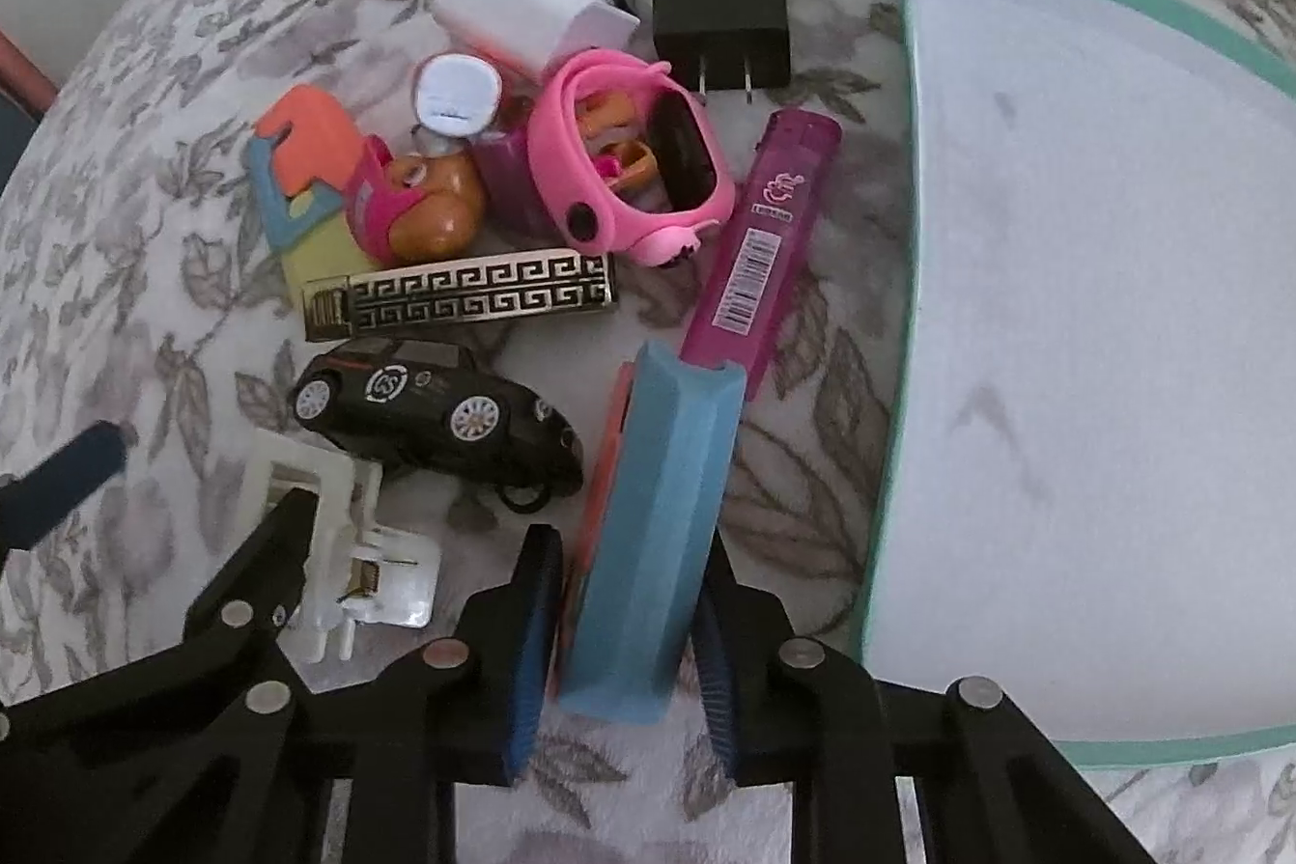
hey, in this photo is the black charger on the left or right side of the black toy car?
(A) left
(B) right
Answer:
B
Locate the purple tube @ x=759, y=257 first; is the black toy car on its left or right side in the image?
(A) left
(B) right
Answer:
A
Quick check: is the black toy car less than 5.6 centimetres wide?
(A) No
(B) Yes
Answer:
B
